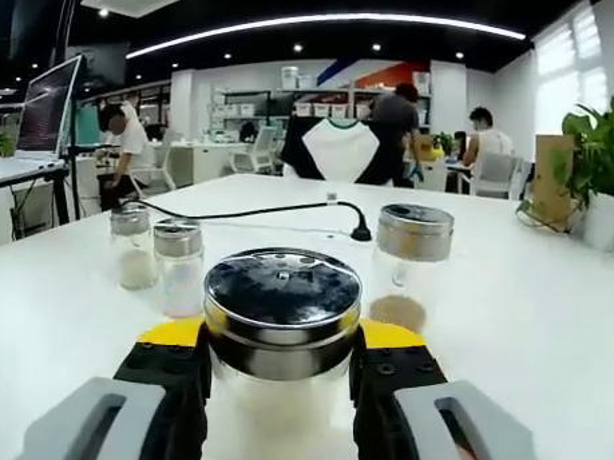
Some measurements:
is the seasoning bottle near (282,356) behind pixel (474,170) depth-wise No.
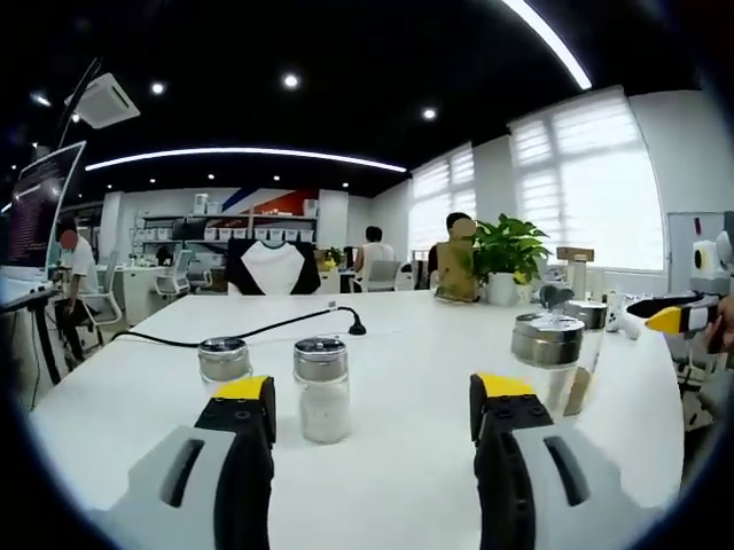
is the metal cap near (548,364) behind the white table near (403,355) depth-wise No.
